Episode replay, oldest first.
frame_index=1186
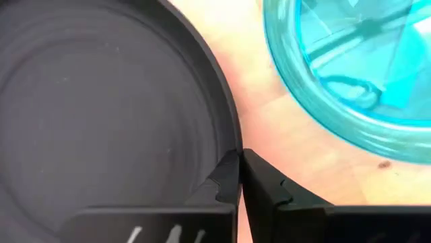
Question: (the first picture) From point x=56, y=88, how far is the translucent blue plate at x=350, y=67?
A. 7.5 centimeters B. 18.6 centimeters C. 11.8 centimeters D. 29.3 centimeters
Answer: B

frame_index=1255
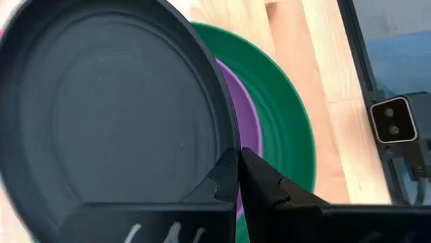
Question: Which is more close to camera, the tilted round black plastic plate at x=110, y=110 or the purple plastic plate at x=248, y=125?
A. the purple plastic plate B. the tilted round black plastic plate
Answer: B

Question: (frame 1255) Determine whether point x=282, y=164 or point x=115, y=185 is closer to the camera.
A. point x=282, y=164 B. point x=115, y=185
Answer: B

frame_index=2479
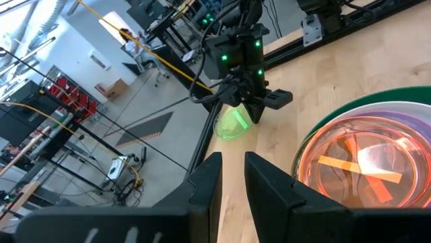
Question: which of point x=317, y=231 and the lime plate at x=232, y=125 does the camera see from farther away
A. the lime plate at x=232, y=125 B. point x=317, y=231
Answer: A

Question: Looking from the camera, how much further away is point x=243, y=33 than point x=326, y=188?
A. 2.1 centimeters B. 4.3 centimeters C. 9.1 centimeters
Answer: C

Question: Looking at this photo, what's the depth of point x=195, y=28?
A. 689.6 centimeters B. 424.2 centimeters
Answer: B

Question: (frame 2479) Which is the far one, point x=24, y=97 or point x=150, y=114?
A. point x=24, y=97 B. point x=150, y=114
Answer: B

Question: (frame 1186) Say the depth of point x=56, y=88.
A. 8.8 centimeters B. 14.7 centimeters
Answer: B

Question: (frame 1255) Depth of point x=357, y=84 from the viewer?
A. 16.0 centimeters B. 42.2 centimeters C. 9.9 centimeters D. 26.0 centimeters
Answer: D

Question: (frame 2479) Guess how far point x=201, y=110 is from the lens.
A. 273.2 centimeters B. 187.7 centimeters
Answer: A

